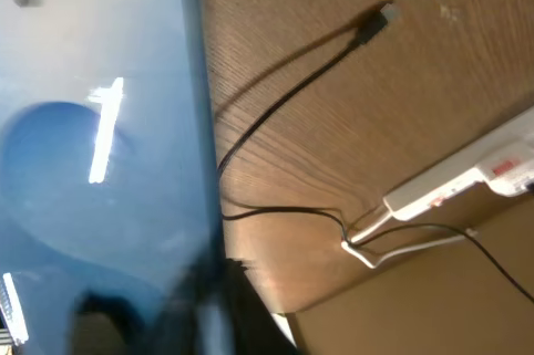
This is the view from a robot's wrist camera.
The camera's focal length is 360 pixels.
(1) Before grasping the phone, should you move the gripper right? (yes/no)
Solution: no
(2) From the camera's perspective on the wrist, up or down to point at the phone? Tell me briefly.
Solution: Needs to go up.
